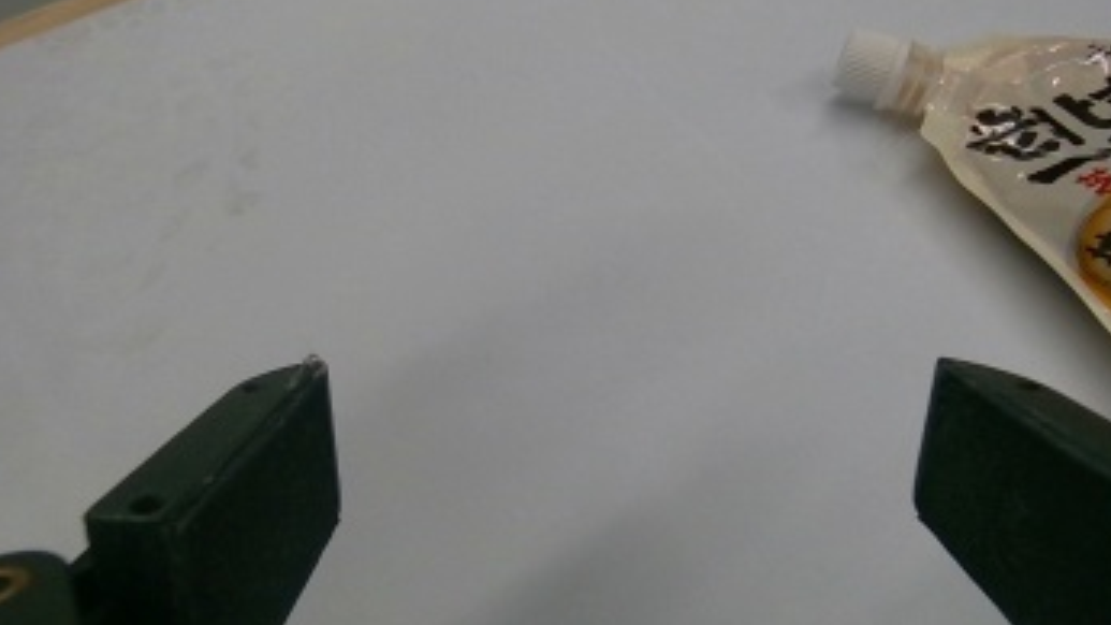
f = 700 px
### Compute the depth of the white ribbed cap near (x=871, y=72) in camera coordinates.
~20.4 centimetres.

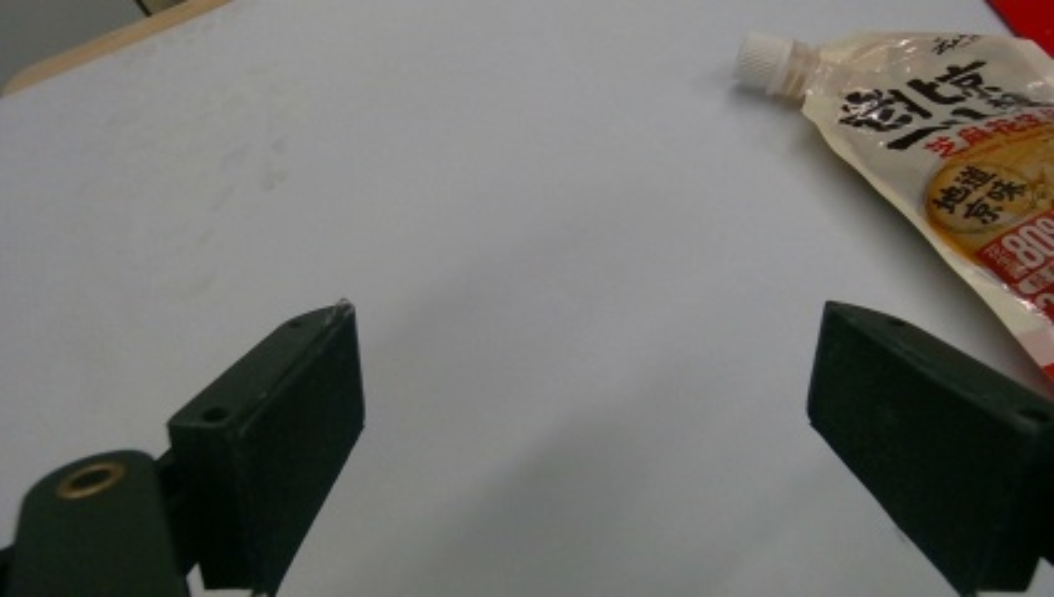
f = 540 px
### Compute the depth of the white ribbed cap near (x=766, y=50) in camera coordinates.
~19.9 centimetres.

